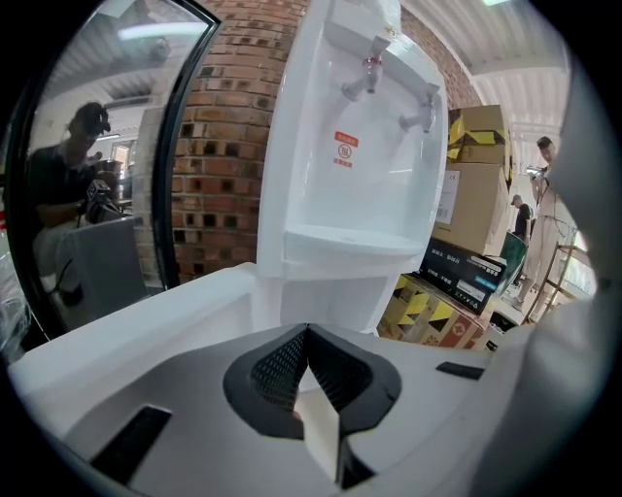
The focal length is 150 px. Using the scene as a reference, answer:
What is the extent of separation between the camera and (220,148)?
1.200 feet

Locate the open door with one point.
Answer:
(146, 319)

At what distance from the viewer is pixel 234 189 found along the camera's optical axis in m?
0.427

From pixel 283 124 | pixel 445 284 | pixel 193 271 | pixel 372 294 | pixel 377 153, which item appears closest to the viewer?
pixel 283 124

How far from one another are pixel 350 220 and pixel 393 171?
11.0 centimetres

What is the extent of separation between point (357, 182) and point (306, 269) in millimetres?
133

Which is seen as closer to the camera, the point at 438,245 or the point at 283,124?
the point at 283,124

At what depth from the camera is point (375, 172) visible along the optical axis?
18.8 centimetres

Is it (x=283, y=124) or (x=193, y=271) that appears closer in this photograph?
(x=283, y=124)

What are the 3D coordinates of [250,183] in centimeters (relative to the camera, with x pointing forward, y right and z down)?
(43.7, -19.9, -20.6)

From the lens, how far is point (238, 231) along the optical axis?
475mm

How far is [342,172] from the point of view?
0.567 ft

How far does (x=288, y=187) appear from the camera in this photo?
0.437 feet

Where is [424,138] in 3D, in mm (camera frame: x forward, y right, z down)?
(191, 207, -199)

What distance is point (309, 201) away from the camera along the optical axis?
0.563 feet

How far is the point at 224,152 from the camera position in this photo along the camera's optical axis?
377 millimetres

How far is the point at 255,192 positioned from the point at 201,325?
436 mm

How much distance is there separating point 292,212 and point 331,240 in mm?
53
